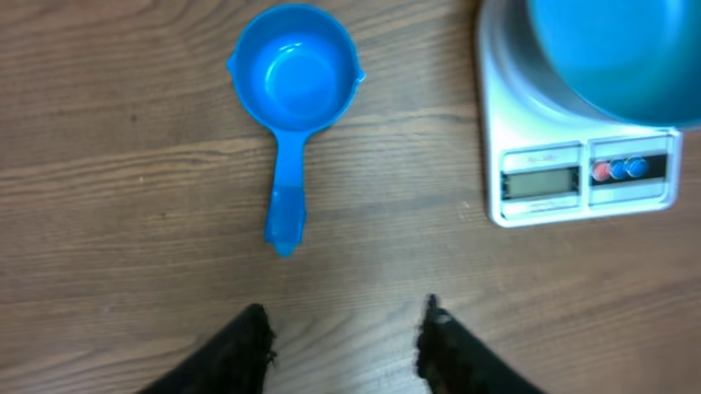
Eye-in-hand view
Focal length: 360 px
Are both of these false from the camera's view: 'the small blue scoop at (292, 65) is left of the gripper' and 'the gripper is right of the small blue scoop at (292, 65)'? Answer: no
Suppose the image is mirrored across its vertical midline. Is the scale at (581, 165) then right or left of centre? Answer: left
